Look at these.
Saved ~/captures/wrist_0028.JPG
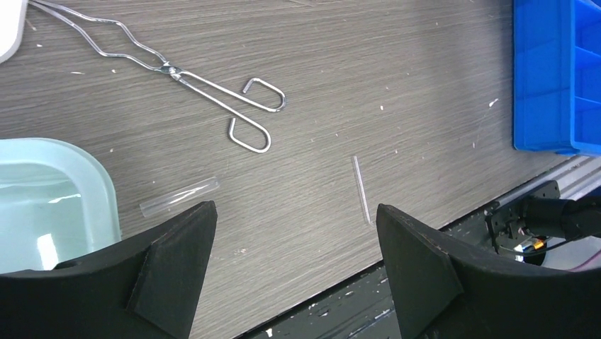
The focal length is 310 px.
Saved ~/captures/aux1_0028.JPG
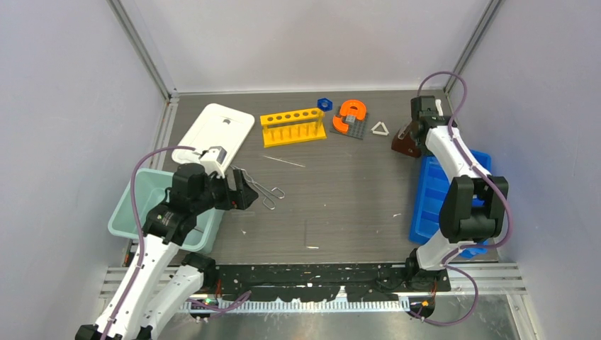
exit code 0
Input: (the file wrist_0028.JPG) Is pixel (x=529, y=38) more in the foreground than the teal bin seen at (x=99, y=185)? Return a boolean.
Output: False
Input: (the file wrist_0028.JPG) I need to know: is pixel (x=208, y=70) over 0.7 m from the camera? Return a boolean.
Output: False
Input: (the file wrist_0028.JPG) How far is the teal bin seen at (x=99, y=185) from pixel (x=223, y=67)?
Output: 0.207 m
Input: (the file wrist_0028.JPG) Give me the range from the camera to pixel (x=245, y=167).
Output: 0.326 m
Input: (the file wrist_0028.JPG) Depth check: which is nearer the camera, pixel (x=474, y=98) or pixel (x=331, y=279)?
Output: Pixel (x=331, y=279)
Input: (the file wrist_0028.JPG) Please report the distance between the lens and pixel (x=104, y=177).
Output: 0.152 m
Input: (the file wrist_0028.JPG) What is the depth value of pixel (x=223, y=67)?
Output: 0.319 m
